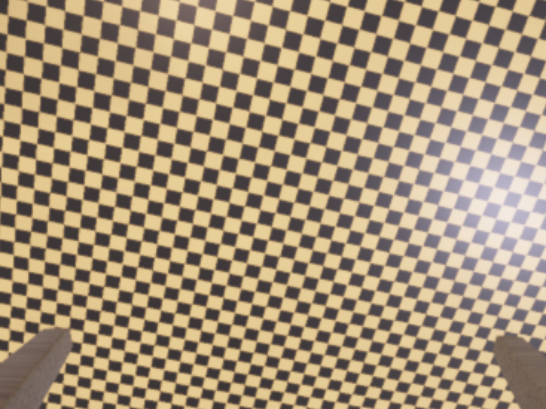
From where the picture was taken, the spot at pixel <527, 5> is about 267 mm away.
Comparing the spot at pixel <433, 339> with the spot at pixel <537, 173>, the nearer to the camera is the spot at pixel <537, 173>.
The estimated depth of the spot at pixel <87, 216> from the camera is 317 mm.
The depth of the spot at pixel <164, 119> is 294 mm.
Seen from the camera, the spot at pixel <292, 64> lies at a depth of 281 mm.
